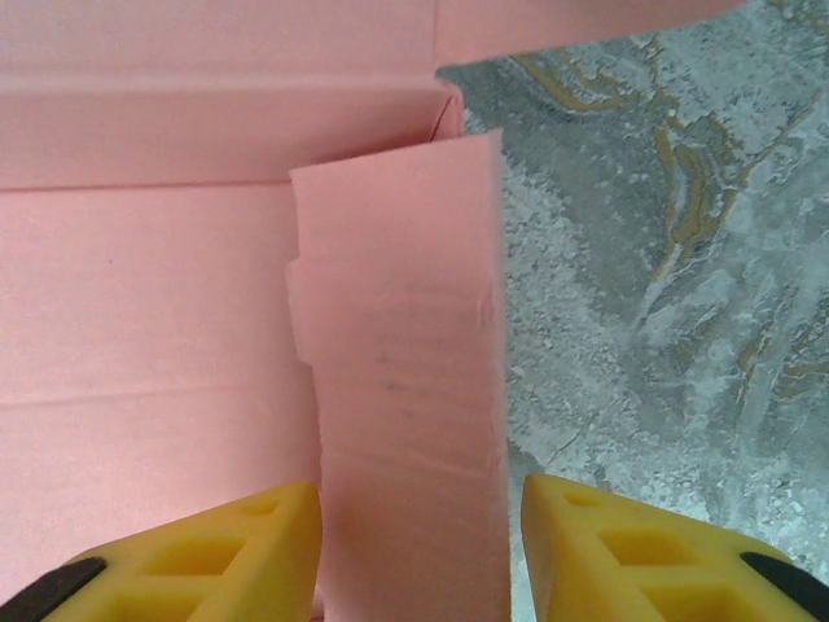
Prompt: How far laterally do the gripper fingers have to travel to be aligned with the paper box at (251,262)?
A) 36 mm to the right B) 36 mm to the left
Response: B)

Prompt: How far ahead of the fingertips is the paper box at (251,262), measured along the gripper's pointing direction?
A) 7 mm B) 3 mm C) 15 mm D) 32 mm
Response: D)

